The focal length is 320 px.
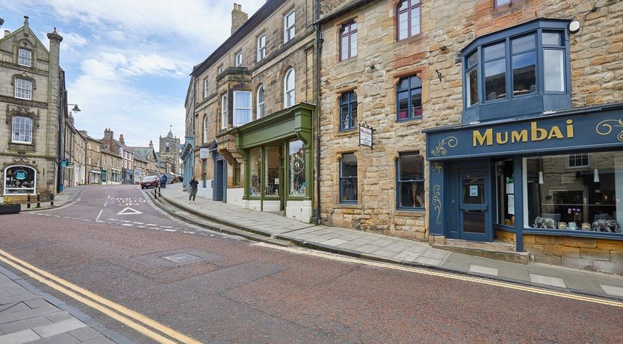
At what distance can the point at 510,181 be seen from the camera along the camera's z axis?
9039 mm

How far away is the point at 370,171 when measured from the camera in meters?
11.5

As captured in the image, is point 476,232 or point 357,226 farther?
point 357,226

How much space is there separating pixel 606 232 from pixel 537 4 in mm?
6061

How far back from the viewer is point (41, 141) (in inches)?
969

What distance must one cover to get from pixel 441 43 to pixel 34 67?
29555mm

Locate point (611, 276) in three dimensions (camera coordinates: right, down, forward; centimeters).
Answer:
(675, 234, 718)

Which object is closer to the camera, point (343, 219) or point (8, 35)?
point (343, 219)

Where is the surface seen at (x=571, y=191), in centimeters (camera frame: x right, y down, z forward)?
(673, 51, 827)

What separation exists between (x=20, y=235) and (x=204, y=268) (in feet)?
24.4

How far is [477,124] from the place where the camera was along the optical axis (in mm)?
8891

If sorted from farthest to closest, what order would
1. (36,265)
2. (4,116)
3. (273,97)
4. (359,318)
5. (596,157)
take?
1. (4,116)
2. (273,97)
3. (596,157)
4. (36,265)
5. (359,318)

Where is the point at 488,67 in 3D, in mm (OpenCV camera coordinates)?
(5057, -2970, 9094)

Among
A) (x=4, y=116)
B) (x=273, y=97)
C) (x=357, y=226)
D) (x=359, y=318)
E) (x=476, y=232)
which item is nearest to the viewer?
(x=359, y=318)

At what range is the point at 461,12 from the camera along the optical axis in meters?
9.81

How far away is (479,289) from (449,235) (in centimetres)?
410

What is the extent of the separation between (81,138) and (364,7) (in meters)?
52.8

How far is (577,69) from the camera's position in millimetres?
7980

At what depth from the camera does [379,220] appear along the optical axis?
36.6 feet

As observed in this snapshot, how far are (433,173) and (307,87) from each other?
6.66 meters

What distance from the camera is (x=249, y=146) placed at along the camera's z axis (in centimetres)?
1709

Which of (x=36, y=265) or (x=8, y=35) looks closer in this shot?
(x=36, y=265)

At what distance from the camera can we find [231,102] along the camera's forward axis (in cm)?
1792
